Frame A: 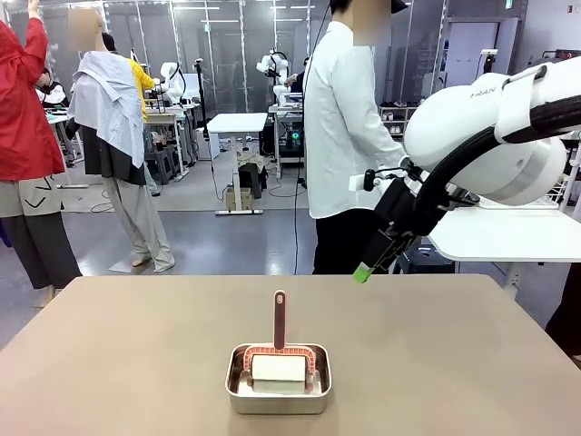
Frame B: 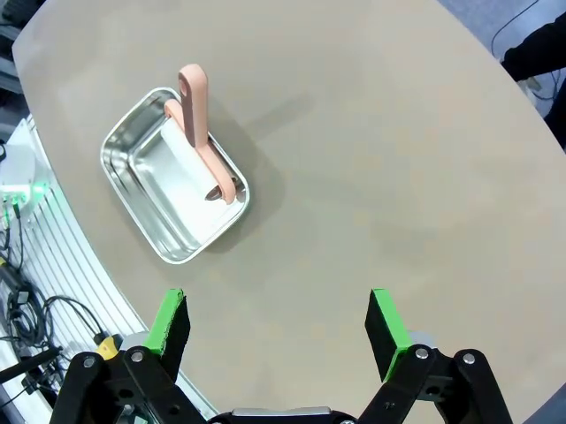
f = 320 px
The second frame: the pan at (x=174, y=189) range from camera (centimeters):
38.6
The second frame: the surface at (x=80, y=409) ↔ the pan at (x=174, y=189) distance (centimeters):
34.5
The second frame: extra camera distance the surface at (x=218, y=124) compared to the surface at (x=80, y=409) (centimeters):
31.3
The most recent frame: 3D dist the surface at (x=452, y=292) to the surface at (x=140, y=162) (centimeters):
42.5
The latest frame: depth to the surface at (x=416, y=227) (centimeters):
34.2
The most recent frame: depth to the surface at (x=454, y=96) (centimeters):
33.2
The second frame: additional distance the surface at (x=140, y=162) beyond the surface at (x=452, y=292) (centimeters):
5.6
